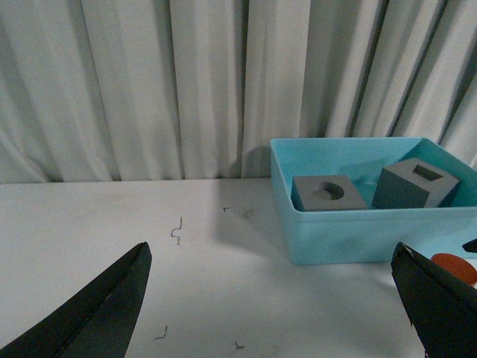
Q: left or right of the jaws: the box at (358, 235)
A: right
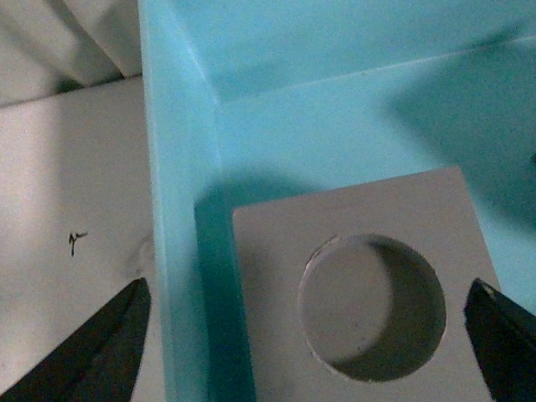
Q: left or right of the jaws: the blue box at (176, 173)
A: left
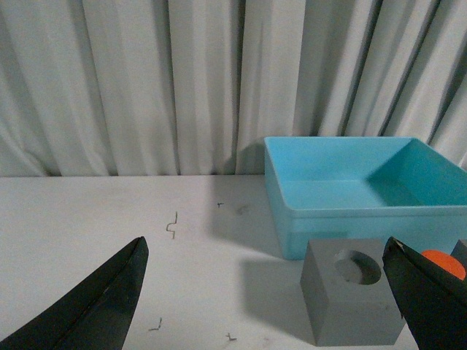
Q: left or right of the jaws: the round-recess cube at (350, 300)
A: right
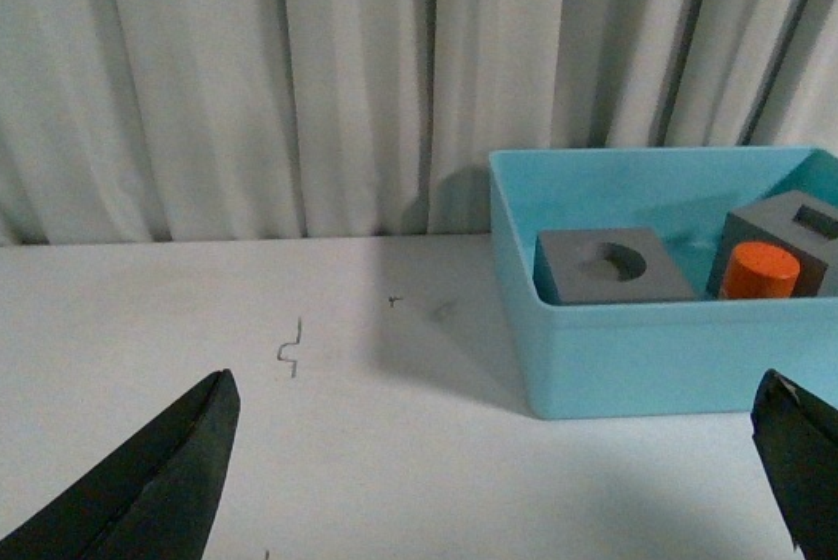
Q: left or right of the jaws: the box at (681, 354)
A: right
